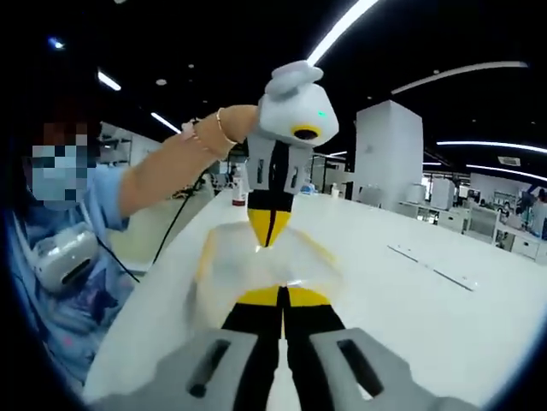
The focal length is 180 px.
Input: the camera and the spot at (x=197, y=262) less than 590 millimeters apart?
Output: Yes
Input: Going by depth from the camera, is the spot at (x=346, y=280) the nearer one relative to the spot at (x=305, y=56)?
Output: Yes
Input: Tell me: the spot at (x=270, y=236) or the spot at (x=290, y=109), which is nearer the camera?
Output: The spot at (x=290, y=109)
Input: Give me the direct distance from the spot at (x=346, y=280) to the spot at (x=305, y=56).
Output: Approx. 2979 millimeters
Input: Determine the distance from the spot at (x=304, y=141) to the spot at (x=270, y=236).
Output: Approx. 114 millimeters
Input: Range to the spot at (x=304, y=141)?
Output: Approx. 178 millimeters
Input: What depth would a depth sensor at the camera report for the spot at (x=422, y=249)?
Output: Approx. 409 millimeters
